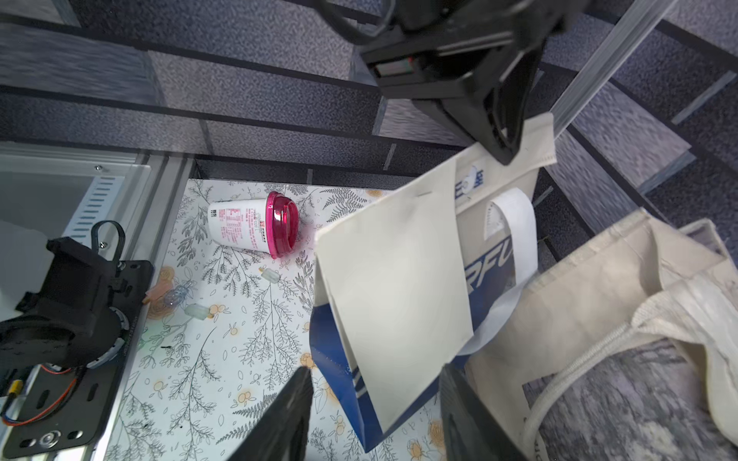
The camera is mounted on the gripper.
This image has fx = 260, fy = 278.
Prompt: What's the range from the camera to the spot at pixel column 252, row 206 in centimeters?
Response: 37.6

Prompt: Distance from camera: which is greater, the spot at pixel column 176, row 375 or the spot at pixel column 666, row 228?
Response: spot at pixel column 176, row 375

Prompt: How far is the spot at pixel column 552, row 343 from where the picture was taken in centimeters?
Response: 30.4

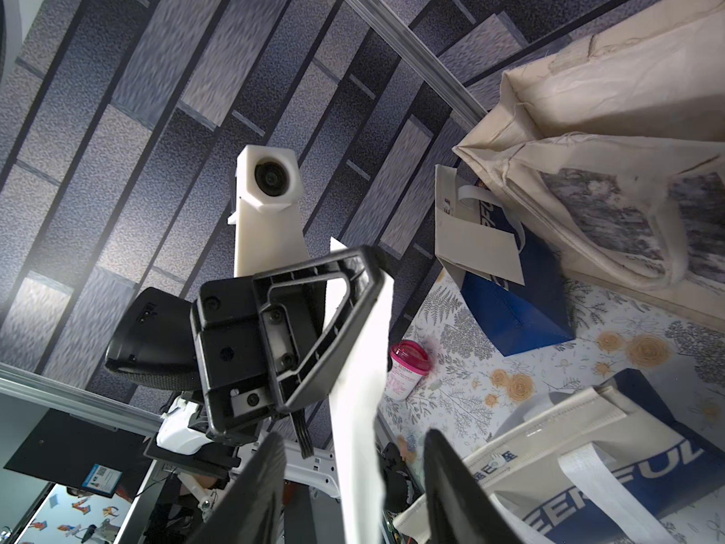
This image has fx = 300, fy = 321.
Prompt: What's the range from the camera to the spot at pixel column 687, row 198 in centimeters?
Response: 27.5

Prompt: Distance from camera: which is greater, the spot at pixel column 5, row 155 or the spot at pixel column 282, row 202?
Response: spot at pixel column 5, row 155

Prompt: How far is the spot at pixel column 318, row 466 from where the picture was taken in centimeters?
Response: 49.6

